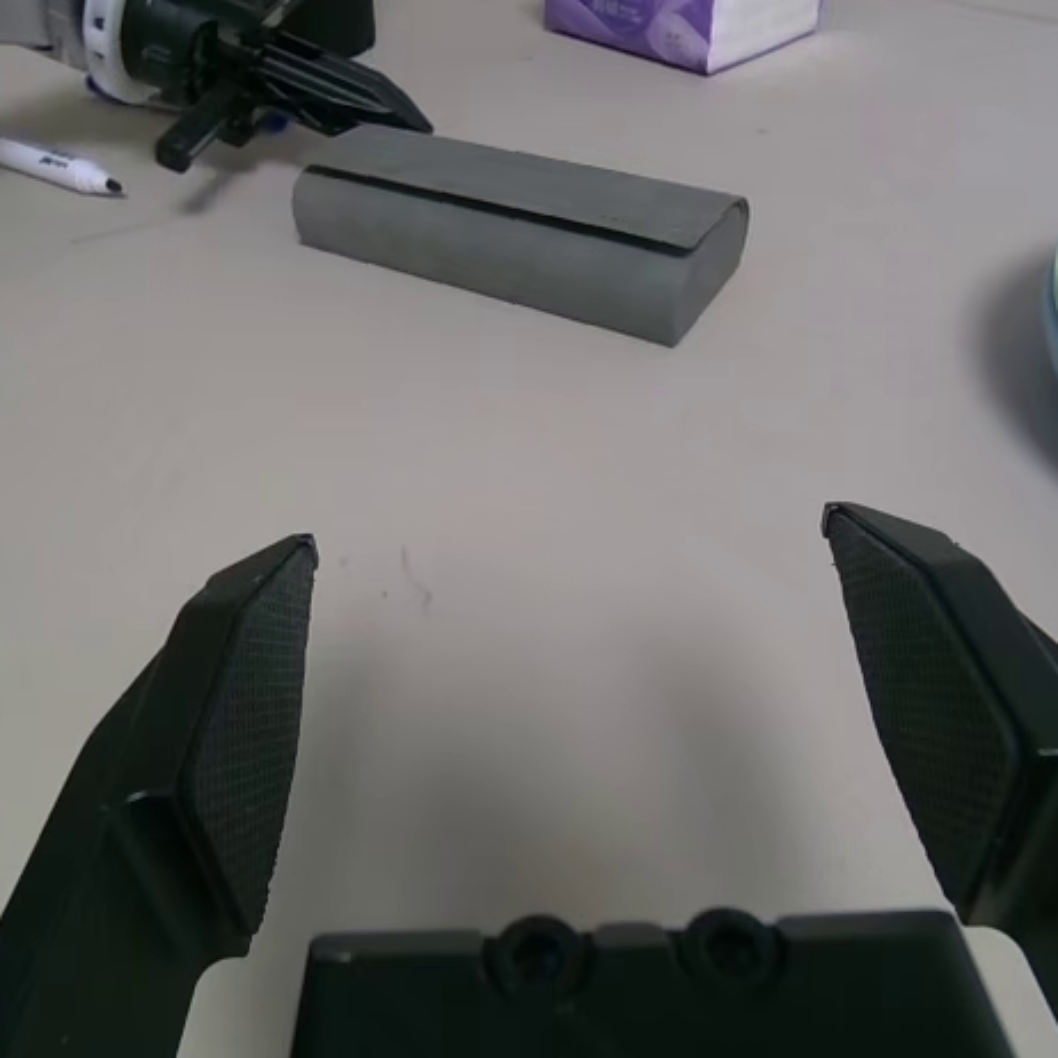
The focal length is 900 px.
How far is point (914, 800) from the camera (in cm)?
10.1
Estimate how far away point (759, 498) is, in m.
0.241
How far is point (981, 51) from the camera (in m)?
0.459
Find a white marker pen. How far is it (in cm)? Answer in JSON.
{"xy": [53, 166], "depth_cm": 39.2}
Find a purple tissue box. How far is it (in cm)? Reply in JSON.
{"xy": [695, 14], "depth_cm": 43.5}
